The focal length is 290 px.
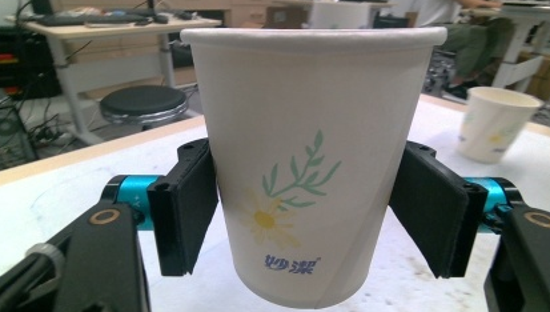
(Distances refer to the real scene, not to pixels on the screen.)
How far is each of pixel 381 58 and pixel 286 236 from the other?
53 mm

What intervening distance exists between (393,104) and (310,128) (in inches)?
0.83

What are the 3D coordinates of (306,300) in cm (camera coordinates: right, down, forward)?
(1.0, 4.7, 9.3)

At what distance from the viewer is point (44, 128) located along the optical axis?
1.600m

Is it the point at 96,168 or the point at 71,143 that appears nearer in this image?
the point at 96,168

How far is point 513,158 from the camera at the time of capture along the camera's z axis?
382mm

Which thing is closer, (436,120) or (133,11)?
(436,120)

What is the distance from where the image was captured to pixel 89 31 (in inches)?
43.25

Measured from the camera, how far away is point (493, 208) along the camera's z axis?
0.245ft

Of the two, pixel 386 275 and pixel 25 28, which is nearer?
pixel 386 275

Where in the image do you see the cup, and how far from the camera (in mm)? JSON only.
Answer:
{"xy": [313, 162], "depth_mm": 72}

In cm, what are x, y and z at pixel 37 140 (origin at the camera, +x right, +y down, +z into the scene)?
(-130.4, -8.4, 158.6)

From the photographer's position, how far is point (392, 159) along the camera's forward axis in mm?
80

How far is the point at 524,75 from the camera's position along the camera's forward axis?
2.332 meters

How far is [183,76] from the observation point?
2561 millimetres

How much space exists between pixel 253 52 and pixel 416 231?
71 millimetres

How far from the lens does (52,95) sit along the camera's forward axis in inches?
82.68

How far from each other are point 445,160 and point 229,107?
0.374m
